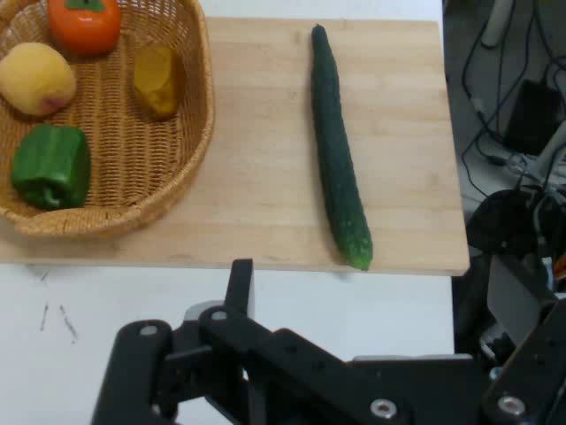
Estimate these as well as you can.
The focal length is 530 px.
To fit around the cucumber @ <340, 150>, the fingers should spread 3.8 centimeters.
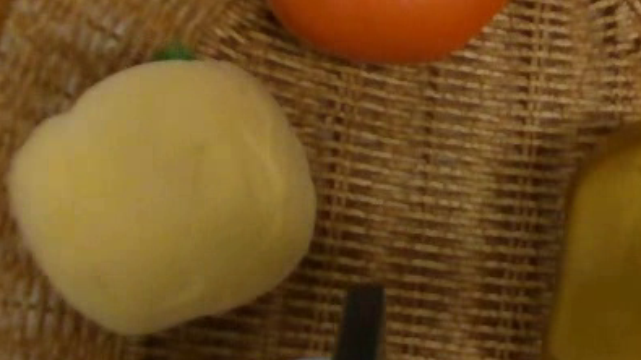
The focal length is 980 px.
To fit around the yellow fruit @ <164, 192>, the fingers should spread 7.6 centimeters.
